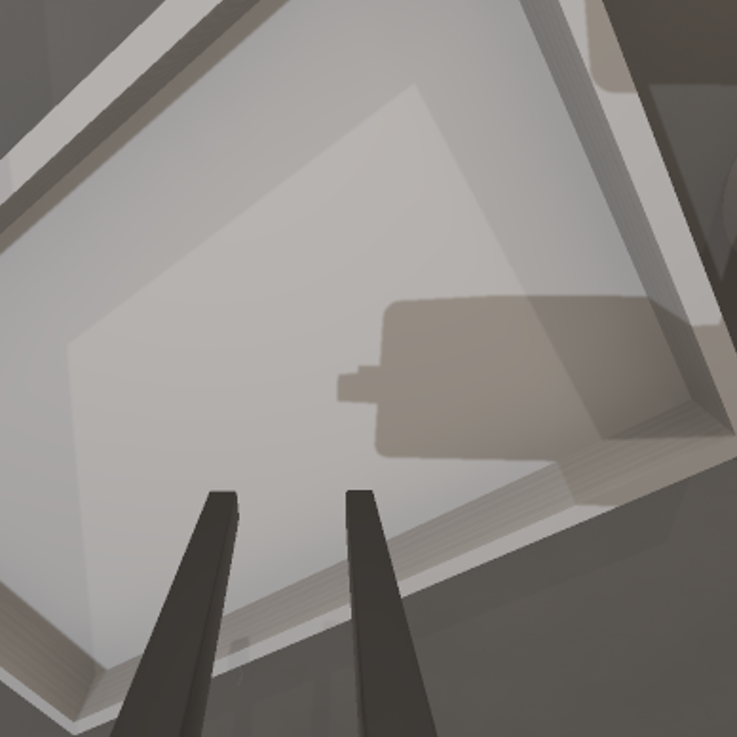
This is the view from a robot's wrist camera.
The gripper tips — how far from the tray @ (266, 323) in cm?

6.9 cm.

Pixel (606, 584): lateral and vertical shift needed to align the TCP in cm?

Right: 13.0 cm, down: 8.8 cm.

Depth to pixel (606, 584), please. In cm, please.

23.4 cm.

